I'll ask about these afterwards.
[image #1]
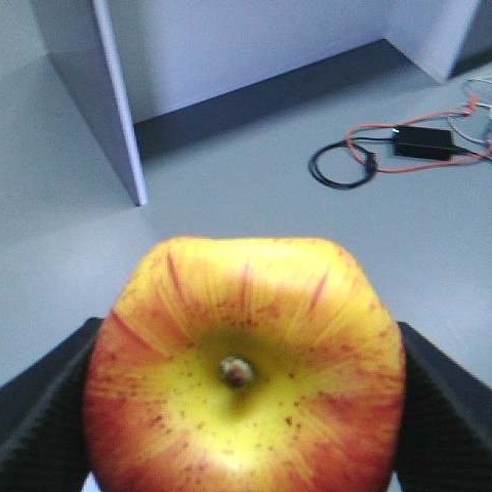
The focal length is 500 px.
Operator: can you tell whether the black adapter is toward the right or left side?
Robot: Right.
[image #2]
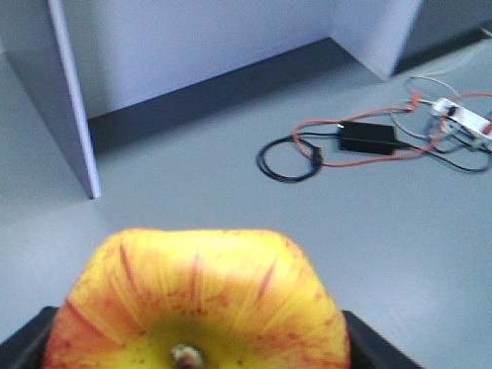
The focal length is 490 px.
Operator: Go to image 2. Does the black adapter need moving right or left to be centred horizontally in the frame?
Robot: Left.
